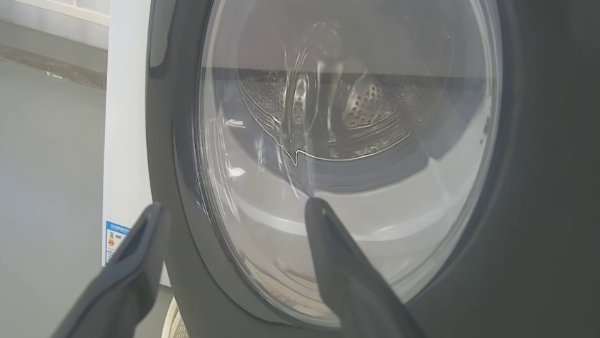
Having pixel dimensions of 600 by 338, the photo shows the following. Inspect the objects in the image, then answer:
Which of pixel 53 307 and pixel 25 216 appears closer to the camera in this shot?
pixel 53 307

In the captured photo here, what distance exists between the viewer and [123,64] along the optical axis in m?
0.41

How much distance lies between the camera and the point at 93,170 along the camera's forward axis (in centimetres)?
78.9

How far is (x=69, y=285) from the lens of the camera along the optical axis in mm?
544

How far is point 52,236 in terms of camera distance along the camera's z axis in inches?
23.89

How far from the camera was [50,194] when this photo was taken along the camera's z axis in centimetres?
68.7

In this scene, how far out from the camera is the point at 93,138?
0.90 meters

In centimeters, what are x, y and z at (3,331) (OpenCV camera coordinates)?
(-42.4, 23.8, 45.4)

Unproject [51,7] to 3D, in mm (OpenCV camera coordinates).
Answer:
(-824, -539, 1024)

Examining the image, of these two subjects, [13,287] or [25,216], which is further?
[25,216]

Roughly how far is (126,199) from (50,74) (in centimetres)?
86.6

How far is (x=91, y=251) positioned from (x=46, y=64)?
784 millimetres

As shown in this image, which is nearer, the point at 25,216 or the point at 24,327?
the point at 24,327

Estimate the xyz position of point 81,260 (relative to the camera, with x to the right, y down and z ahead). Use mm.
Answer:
(-391, 167, 591)

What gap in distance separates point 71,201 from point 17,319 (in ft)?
0.91

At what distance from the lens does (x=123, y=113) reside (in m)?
0.43

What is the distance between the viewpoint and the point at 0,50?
98.8 cm

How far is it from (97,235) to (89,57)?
2.499 feet

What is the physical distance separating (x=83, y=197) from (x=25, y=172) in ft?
0.50

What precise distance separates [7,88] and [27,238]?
0.65 metres

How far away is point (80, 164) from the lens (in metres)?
0.79
